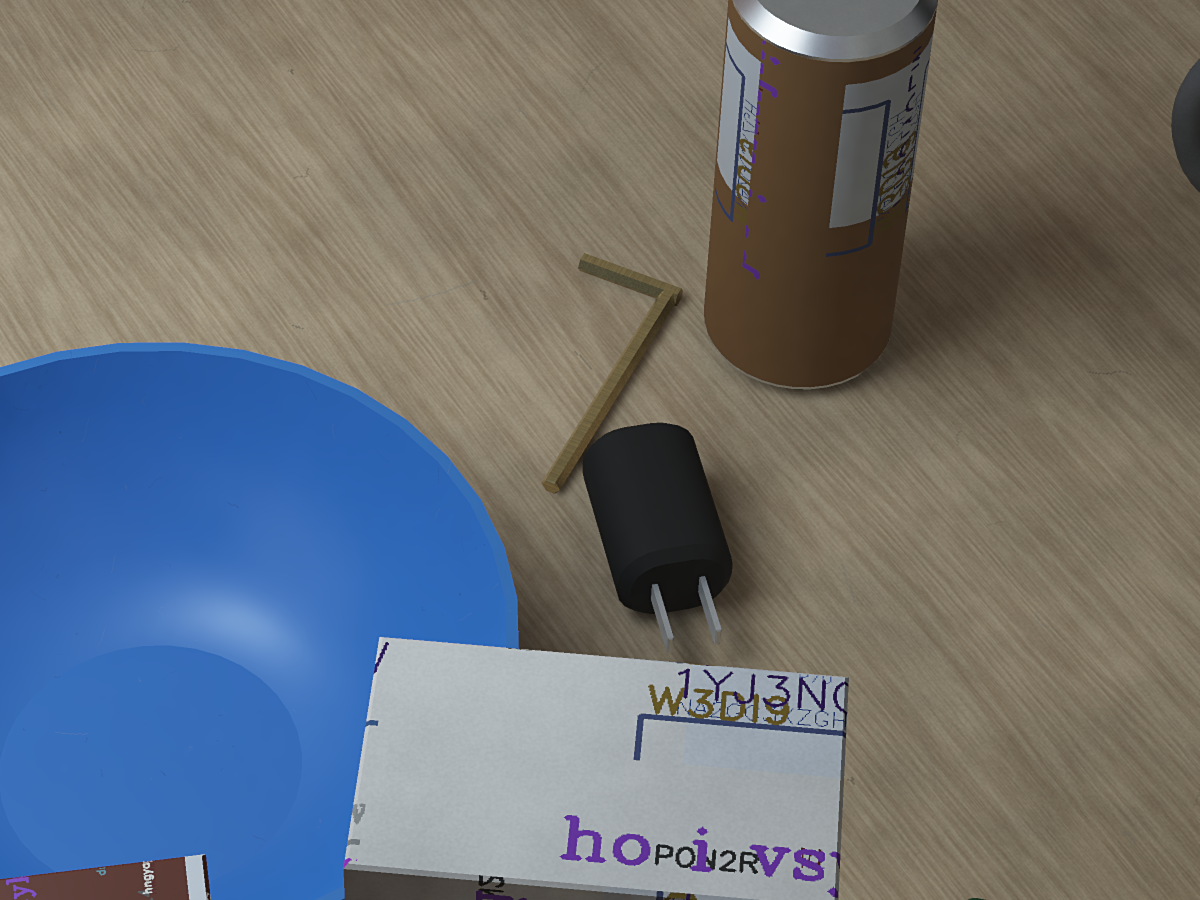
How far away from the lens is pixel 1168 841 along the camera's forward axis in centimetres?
88.5

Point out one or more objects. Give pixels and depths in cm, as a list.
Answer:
- plug [658, 522]: 91.2 cm
- hex key [623, 364]: 97.5 cm

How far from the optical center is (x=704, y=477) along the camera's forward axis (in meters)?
0.930

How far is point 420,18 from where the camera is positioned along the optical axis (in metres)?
1.069

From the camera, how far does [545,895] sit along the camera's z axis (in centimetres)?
68.4

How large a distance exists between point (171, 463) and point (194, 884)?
284mm

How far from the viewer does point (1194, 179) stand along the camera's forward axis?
3.254ft

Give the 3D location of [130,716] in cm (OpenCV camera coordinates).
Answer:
(-12.0, 6.8, 89.5)

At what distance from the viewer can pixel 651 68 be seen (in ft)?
3.472

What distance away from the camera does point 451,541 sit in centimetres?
87.9

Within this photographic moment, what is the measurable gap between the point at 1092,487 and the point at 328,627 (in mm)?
214

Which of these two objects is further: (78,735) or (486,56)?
(486,56)

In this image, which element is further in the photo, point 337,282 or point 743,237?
point 337,282

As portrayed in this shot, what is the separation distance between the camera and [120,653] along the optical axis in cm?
90.8

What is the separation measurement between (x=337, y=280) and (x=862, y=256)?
158 mm

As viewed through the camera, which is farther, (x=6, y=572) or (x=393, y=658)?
(x=6, y=572)

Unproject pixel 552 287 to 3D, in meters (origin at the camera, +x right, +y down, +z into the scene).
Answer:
(-0.014, -0.046, 1.000)

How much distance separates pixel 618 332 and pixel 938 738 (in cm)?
16.0
